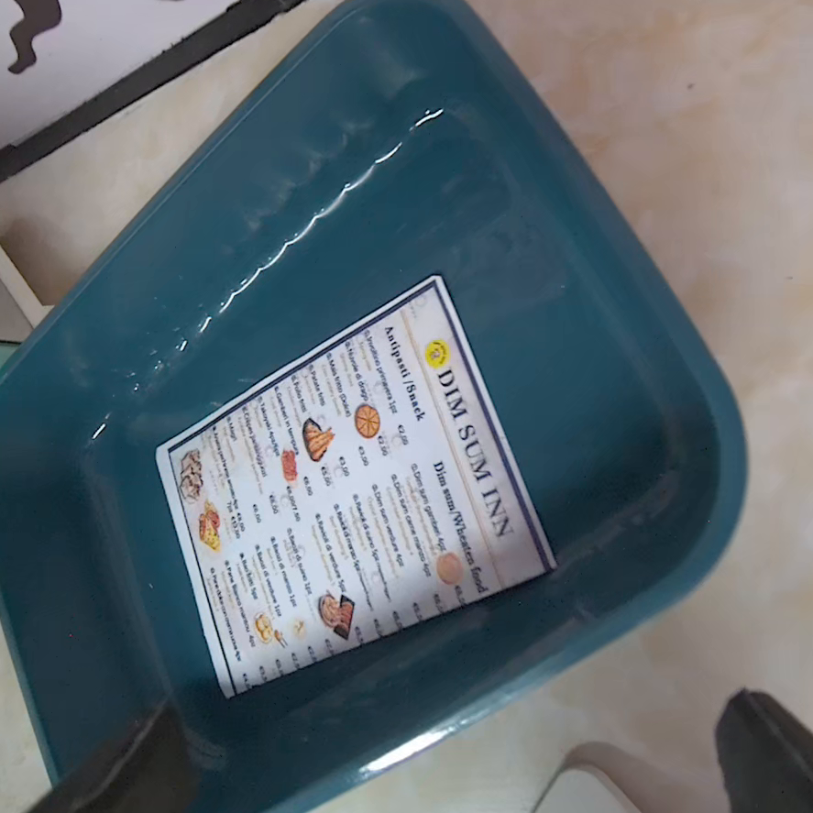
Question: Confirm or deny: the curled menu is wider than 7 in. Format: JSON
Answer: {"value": false}

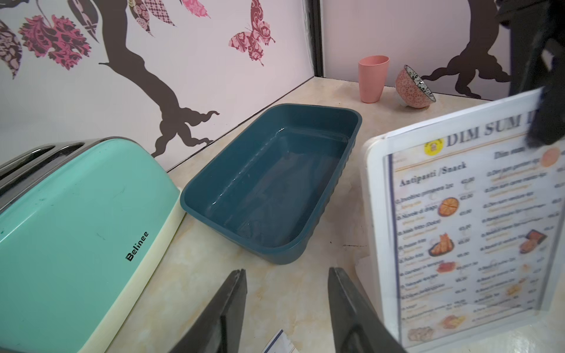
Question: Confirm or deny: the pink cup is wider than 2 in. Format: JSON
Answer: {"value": true}

